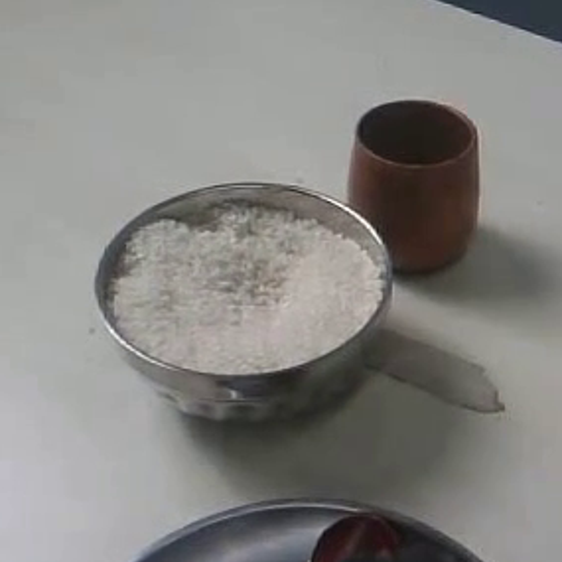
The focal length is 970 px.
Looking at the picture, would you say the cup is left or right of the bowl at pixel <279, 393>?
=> Right
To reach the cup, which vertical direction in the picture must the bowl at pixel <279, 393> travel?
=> Up
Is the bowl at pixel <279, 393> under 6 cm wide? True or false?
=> False
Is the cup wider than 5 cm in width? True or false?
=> True
